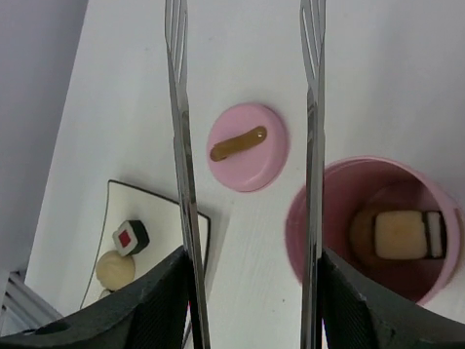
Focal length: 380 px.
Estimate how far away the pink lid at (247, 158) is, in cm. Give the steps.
True size ~ 10.4 cm
Opposite edges: (247, 103), (247, 191)
Size in the image = 191 - 103 = 88 px
Depth = focal length * true size / size in the image = 380 * 10.4 / 88 = 44.9 cm
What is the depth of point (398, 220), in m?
0.315
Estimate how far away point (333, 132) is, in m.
0.413
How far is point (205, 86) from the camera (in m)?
0.518
